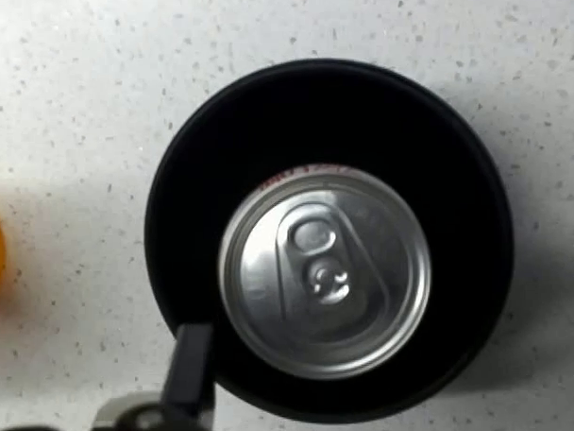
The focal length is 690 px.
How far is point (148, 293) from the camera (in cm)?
31.0
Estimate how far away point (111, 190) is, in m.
0.30
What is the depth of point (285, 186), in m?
0.22
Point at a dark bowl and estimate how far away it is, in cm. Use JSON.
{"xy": [468, 249], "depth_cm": 22.0}
